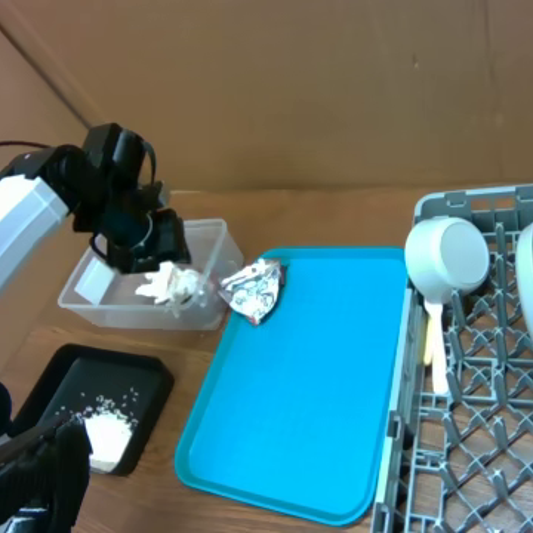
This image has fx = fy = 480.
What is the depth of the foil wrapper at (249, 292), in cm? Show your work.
Real span ≈ 10.7 cm
Edge pixels: (233, 309), (278, 264)
Span in the image = √((278 - 233)² + (309 - 264)²) = 64 px
Distance from the camera = focal length · real span / span in the image = 480 · 10.7 / 64 = 80.2 cm
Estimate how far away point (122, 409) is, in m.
0.796
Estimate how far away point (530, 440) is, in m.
0.540
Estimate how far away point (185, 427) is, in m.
0.718
